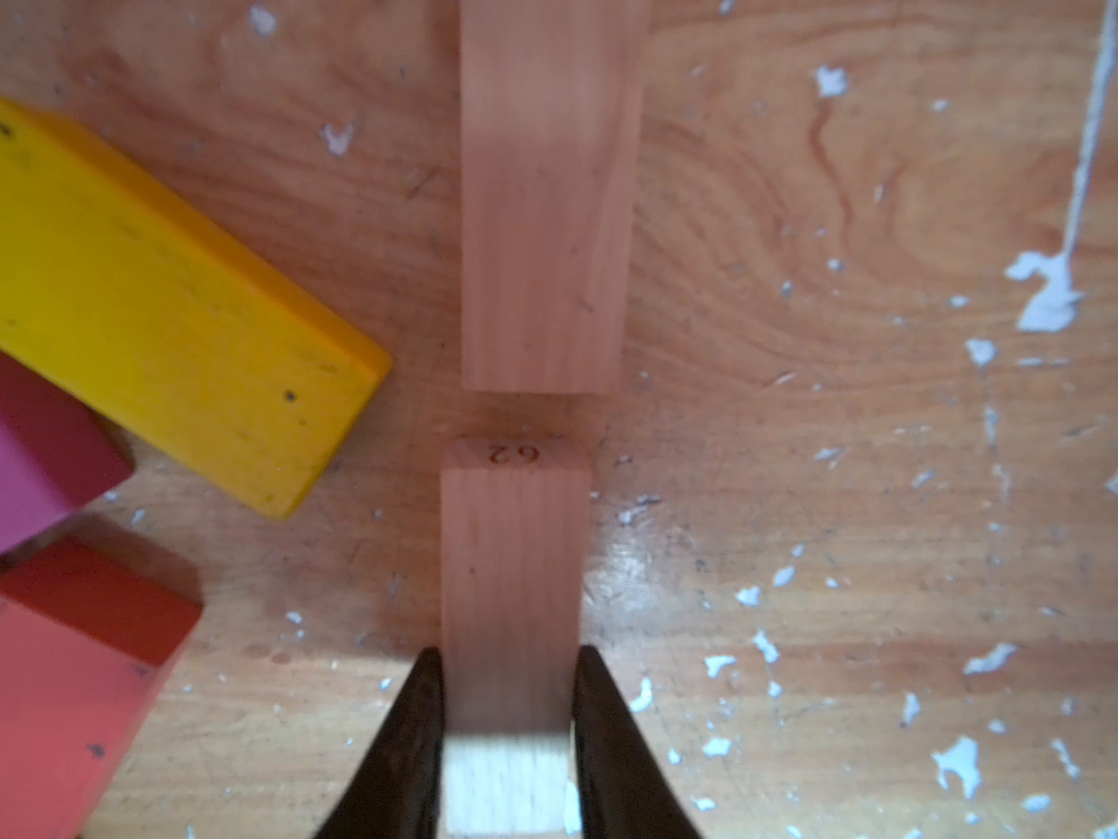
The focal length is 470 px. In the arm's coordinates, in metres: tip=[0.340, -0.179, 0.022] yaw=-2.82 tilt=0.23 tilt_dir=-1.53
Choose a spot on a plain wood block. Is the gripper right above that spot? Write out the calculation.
Plain wood block: at (511, 567)
Spot straight below the gripper: (508, 670)
Offset right in the image ≈ 0.000 m
Offset up in the image ≈ 0.028 m
Image right, in the arm's axes = (cos(yaw), sin(yaw)) = (cos(-2.82), sin(-2.82)) = (-0.949, -0.316)
Image up, in the arm's axes = (-sin(yaw), cos(yaw)) = (0.316, -0.949)
Move = offset right × image right + offset up × image up = 0.000 × (-0.949, -0.316) + 0.028 × (0.316, -0.949) = (0.009, -0.027) m
New position = tip + move = (0.340, -0.179) + (0.009, -0.027) = (0.349, -0.206) m
Distance to move = √(0.009² + (-0.027)²) = 0.028 m
Lined up (within 0.02 m)? 0.028 ≥ 0.02, so no
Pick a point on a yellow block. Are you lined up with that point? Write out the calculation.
Yellow block: at (141, 305)
Spot straight below the gripper: (508, 670)
Offset right in the image ≈ -0.054 m
Offset up in the image ≈ 0.069 m
Image right, in the arm's axes = (cos(yaw), sin(yaw)) = (cos(-2.82), sin(-2.82)) = (-0.949, -0.316)
Image up, in the arm's axes = (-sin(yaw), cos(yaw)) = (0.316, -0.949)
Move = offset right × image right + offset up × image up = -0.054 × (-0.949, -0.316) + 0.069 × (0.316, -0.949) = (0.073, -0.048) m
New position = tip + move = (0.340, -0.179) + (0.073, -0.048) = (0.413, -0.227) m
Distance to move = √(0.073² + (-0.048)²) = 0.087 m
Lined up (within 0.02 m)? 0.087 ≥ 0.02, so no
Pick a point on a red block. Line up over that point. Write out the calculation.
Red block: at (40, 698)
Spot straight below the gripper: (508, 670)
Offset right in the image ≈ -0.083 m
Offset up in the image ≈ 0.005 m, after correcting for the viewing angle (in raw pixels, the point is below the landing spot)
Image right, in the arm's axes = (cos(yaw), sin(yaw)) = (cos(-2.82), sin(-2.82)) = (-0.949, -0.316)
Image up, in the arm's axes = (-sin(yaw), cos(yaw)) = (0.316, -0.949)
Move = offset right × image right + offset up × image up = -0.083 × (-0.949, -0.316) + 0.005 × (0.316, -0.949) = (0.080, 0.021) m
New position = tip + move = (0.340, -0.179) + (0.080, 0.021) = (0.420, -0.158) m
Distance to move = √(0.080² + 0.021²) = 0.083 m
Lined up to begin with (within 0.02 m)? 0.083 ≥ 0.02, so no
